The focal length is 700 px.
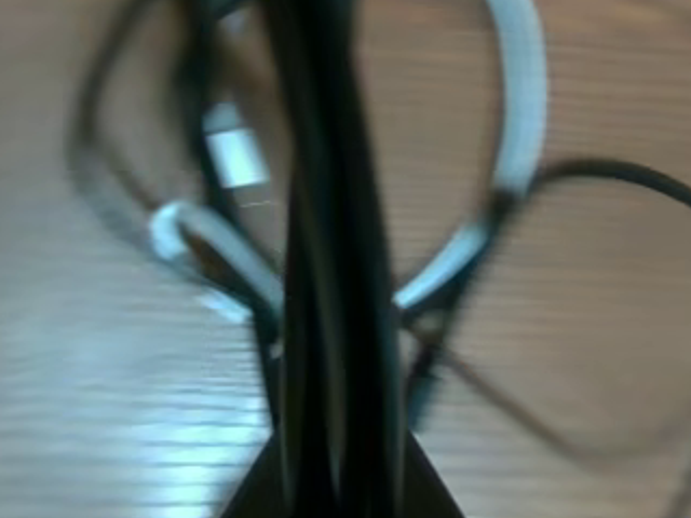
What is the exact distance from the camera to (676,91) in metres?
0.23

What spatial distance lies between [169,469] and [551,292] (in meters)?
0.14

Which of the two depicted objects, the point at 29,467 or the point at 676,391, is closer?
the point at 29,467

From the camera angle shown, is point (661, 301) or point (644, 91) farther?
point (661, 301)

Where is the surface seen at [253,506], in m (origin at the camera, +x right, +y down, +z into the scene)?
(-0.009, 0.024, 0.071)

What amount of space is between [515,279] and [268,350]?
3.31 inches

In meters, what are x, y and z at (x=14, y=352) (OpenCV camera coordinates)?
(-0.098, 0.028, 0.209)

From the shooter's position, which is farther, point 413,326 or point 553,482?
point 553,482

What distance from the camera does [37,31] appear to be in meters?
0.19

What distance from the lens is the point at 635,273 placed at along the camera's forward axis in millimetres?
243

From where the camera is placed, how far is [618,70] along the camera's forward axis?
0.22m

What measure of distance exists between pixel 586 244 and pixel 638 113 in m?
0.05

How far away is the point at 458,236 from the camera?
22.7 centimetres

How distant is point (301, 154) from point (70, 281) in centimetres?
7.8

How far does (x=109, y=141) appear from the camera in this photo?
199mm

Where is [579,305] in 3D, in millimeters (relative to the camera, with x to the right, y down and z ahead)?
(80, 16, 242)

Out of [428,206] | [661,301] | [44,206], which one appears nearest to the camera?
[44,206]

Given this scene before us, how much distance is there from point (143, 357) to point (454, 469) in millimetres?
113

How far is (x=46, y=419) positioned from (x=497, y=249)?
0.15m

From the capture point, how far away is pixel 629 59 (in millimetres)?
222

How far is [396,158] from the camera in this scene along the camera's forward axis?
0.708ft

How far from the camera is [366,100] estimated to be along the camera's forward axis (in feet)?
0.69

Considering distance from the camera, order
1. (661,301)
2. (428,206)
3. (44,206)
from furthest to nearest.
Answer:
(661,301)
(428,206)
(44,206)
